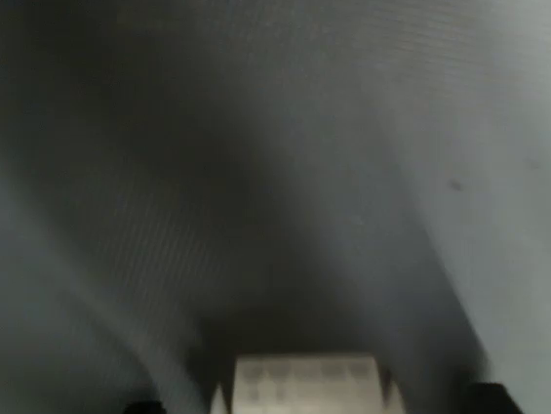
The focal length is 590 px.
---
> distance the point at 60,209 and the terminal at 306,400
Straight line: 4.8 cm.
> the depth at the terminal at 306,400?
That's 9.4 cm.
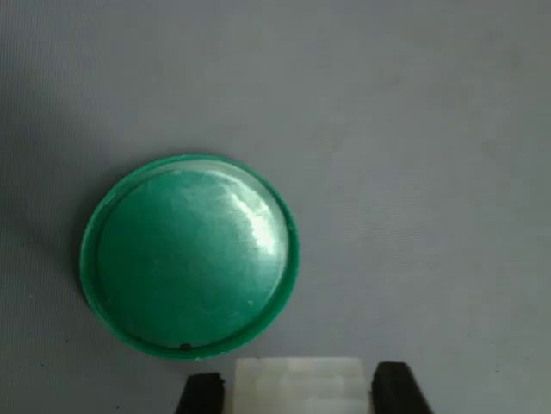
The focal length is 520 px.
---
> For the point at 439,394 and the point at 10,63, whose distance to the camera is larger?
The point at 439,394 is the farther one.
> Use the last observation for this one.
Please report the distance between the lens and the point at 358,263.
Maybe 24.4 cm.
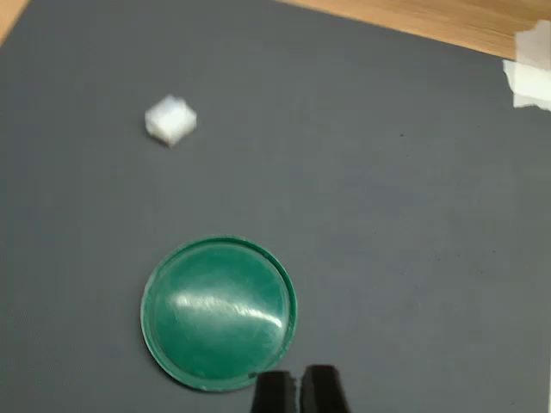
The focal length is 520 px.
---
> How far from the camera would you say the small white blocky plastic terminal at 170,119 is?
34.7 cm from the camera.
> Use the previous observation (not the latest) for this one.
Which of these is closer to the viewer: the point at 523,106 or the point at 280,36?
I'd say the point at 280,36.
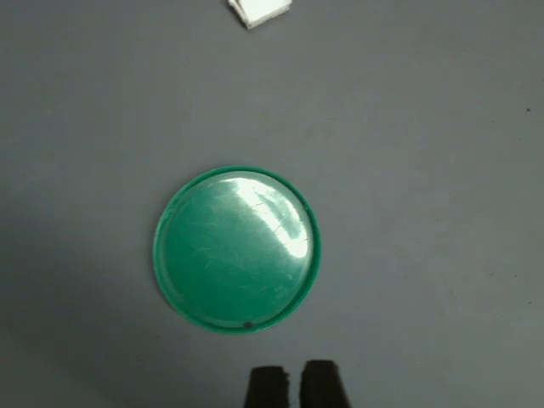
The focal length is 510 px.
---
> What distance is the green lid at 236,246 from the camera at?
27.6 cm or so.
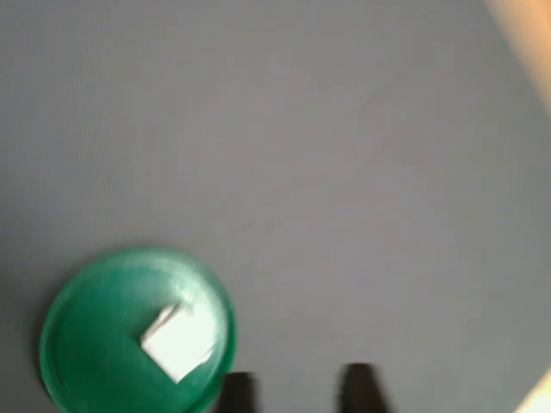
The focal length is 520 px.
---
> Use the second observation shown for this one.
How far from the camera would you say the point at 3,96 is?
19.5 cm.
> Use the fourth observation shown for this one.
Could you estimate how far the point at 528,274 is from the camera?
Maybe 29.8 cm.
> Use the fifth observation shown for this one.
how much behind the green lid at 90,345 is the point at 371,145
Something like 4.0 cm.
